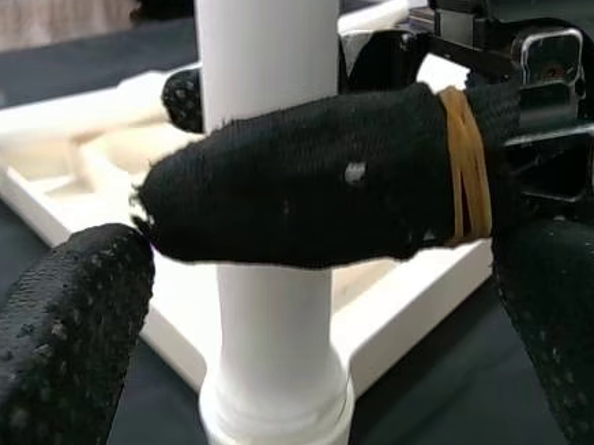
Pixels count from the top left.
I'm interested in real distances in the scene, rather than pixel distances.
Let me check the distance from point (563, 364) to point (82, 328).
Answer: Somewhere around 6.7 cm.
If you measured from the camera, would point (323, 51) or point (82, 328) be closer?
Answer: Should be point (82, 328).
distance camera point (170, 91)
Answer: Somewhere near 18.6 cm.
What's the z-distance of point (202, 4) from the camera?
Answer: About 12.2 cm.
which is nearer, point (87, 281) or point (344, 378)
Answer: Point (87, 281) is closest.
Please determine how far apart point (170, 91) and point (323, 51) are.
Answer: I get 8.0 cm.
Depth reading at point (563, 364)?
Answer: Depth: 8.1 cm.
